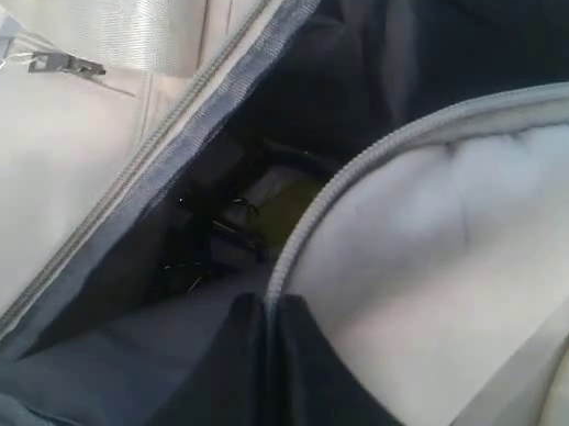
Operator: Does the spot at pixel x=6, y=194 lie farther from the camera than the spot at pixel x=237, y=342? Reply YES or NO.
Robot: YES
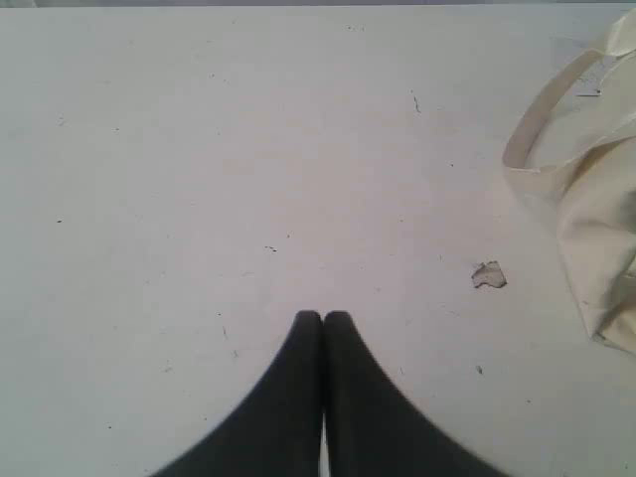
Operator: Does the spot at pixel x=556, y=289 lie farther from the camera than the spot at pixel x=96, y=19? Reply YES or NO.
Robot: NO
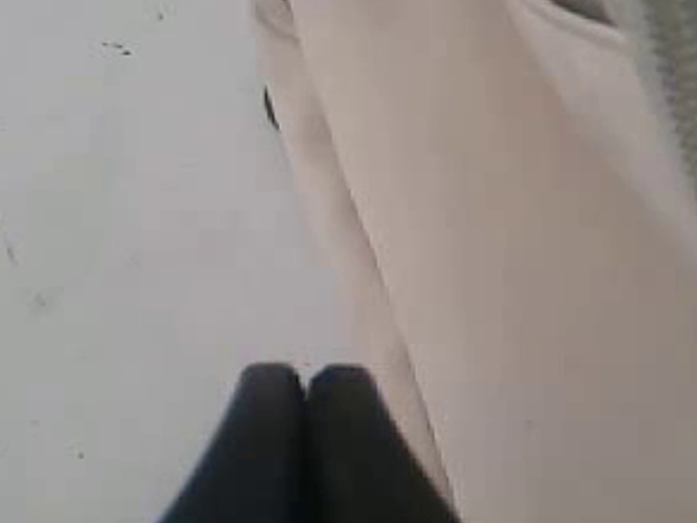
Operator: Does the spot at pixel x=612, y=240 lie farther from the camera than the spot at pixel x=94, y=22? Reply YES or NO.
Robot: NO
